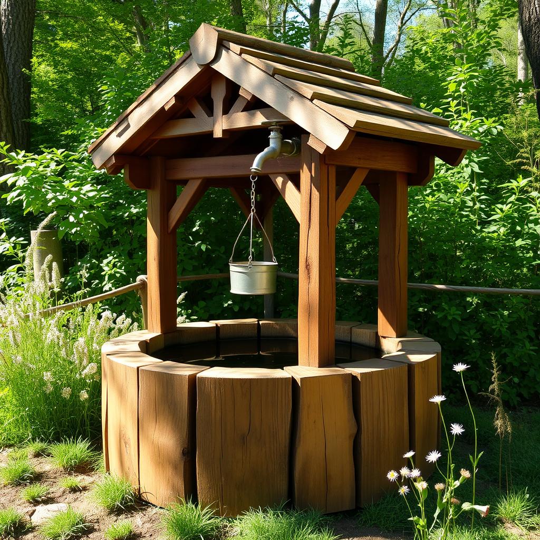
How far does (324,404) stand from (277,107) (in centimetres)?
172

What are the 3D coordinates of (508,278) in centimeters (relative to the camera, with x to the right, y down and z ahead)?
(236, 8, 547)

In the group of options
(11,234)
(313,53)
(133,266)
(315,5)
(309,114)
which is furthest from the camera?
(315,5)

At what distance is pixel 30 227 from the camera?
8297 millimetres

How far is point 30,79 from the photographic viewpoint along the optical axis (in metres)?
9.23

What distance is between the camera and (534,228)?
216 inches

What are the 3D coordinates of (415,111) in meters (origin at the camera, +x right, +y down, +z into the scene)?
(1.04, -1.12, 3.92)

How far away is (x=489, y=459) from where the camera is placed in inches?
158

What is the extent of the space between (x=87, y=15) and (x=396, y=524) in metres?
11.4

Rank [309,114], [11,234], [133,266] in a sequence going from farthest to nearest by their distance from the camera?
[11,234] → [133,266] → [309,114]

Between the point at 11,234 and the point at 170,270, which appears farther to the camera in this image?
the point at 11,234

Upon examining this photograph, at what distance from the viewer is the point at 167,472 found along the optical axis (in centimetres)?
324

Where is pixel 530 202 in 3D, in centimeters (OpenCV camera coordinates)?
(296, -77, 627)

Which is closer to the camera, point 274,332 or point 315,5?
point 274,332

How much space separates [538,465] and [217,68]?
11.1 ft

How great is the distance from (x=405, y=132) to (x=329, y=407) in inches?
66.1

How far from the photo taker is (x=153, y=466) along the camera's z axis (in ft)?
10.8

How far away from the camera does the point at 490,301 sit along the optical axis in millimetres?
5406

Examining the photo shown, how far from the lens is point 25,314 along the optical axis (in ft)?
14.8

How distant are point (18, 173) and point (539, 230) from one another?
517cm

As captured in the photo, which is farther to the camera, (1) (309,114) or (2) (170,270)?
(2) (170,270)

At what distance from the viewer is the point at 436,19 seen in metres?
25.1

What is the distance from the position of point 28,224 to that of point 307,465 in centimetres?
677
